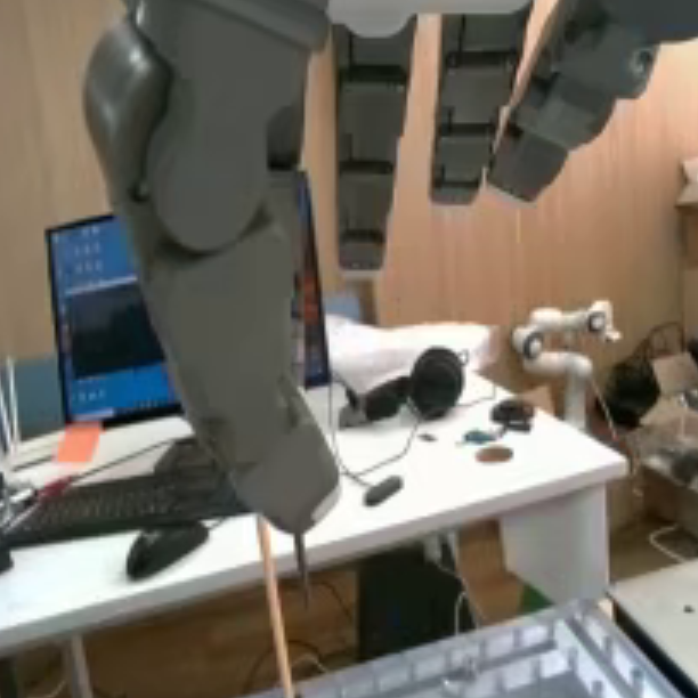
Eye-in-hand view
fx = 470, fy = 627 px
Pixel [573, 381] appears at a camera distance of 2.379 m.
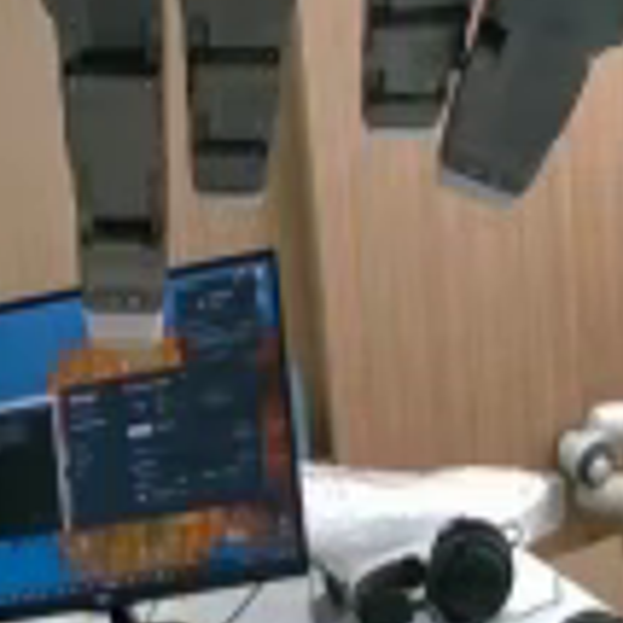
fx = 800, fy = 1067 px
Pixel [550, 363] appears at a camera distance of 2.796 m.
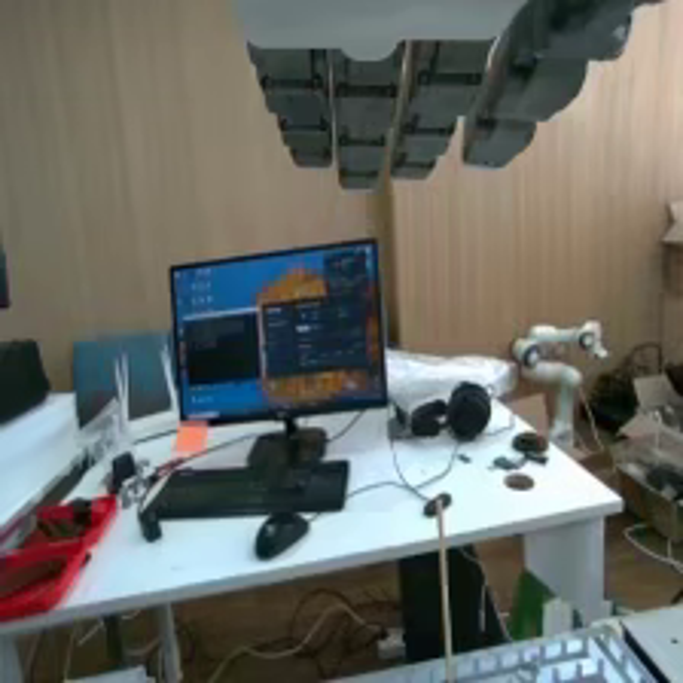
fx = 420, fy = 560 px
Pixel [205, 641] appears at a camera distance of 1.622 m.
